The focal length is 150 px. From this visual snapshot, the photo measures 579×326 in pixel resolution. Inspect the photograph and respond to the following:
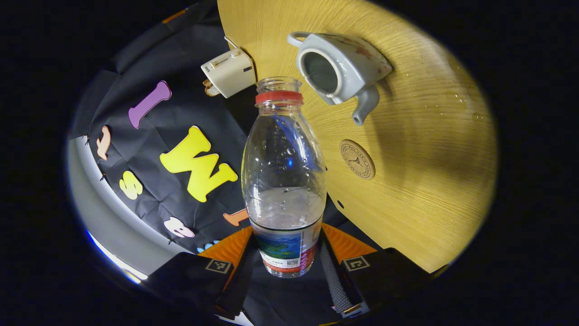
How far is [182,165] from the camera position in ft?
1.80

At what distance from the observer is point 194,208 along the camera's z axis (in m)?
0.64

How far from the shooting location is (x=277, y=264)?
10.4 centimetres

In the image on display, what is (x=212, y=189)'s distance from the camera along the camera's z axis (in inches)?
23.87

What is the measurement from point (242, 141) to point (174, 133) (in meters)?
0.35

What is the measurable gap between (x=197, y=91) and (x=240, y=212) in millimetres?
706

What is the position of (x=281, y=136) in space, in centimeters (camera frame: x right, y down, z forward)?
(-0.5, -2.0, 8.4)

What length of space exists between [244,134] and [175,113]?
0.38 meters

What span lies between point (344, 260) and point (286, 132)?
0.10 m

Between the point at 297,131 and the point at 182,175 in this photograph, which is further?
the point at 182,175

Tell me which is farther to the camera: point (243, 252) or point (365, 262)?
point (243, 252)

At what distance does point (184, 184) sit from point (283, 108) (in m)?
0.73

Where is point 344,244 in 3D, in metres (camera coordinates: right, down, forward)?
(0.044, 0.070, 0.093)

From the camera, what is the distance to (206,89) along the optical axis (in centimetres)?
36.6

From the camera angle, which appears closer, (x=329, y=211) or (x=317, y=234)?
(x=317, y=234)

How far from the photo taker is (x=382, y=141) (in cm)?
17.4

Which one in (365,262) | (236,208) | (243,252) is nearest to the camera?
(365,262)

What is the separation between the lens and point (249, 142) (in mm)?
91

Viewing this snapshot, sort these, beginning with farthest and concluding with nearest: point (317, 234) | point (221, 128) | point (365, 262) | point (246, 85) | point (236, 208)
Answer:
point (236, 208), point (221, 128), point (246, 85), point (317, 234), point (365, 262)

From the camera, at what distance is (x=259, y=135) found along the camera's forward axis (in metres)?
0.09

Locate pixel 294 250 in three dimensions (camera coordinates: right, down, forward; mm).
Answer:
(4, 74, 96)

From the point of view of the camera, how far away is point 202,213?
652 mm

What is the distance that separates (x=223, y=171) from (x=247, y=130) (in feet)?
0.74
